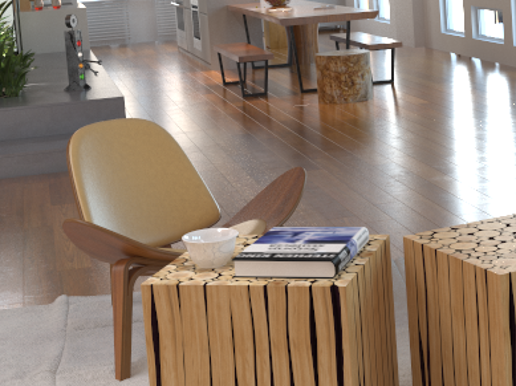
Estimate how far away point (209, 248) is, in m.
3.131
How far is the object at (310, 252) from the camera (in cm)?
315.7
